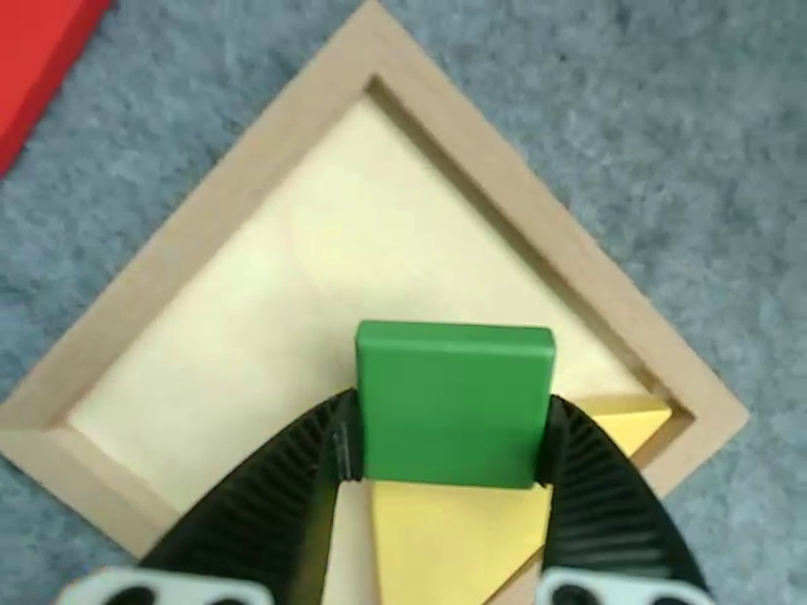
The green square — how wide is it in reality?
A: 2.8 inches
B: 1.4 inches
B: 1.4 inches
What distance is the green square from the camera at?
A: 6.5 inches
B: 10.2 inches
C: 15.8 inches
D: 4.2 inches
D: 4.2 inches
